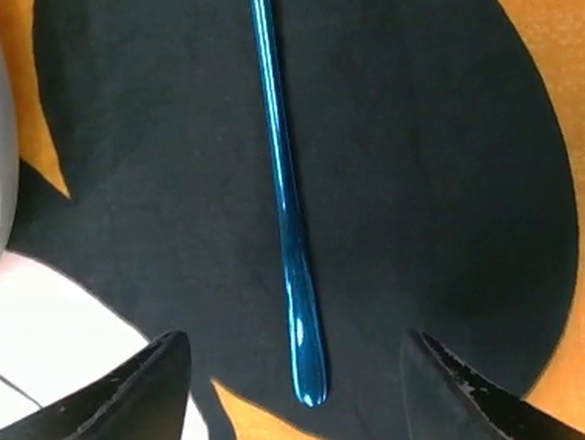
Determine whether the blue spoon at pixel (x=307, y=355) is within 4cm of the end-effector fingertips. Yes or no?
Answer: Yes.
